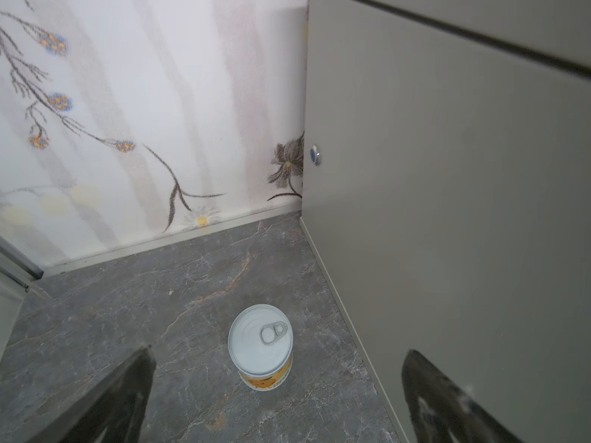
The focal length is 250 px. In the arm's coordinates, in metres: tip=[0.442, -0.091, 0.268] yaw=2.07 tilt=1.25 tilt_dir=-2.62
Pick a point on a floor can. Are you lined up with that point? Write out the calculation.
Floor can: at (260, 342)
Going straight down, the gripper lands at: (284, 440)
Gap right in the image ≈ -0.023 m
Gap up in the image ≈ 0.076 m
Image right, in the arm's axes = (cos(yaw), sin(yaw)) = (cos(2.07), sin(2.07)) = (-0.479, 0.878)
Image up, in the arm's axes = (-sin(yaw), cos(yaw)) = (-0.878, -0.479)
Move = gap right × image right + gap up × image up = -0.023 × (-0.479, 0.878) + 0.076 × (-0.878, -0.479) = (-0.056, -0.057) m
New position = tip + move = (0.442, -0.091) + (-0.056, -0.057) = (0.386, -0.148) m
Distance to move = √((-0.056)² + (-0.057)²) = 0.080 m
Lined up (within 0.02 m)? 0.080 ≥ 0.02, so no
